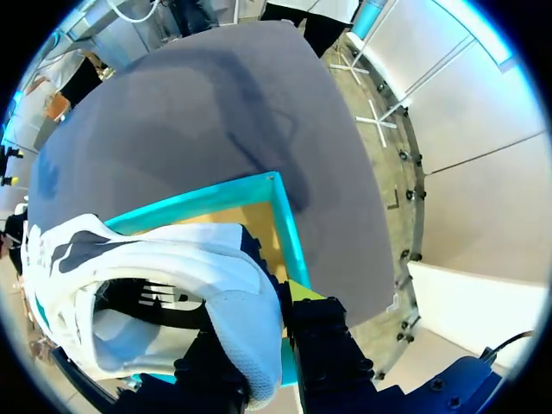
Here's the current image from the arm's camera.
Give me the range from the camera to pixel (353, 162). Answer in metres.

About 0.355 m.

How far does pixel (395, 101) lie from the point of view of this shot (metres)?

About 1.260 m.

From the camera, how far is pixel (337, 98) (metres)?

About 0.369 m.

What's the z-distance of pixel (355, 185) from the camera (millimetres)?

About 352 mm.

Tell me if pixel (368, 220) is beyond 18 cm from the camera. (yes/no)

Yes.

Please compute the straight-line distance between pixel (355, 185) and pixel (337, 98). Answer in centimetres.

About 22.3 cm.

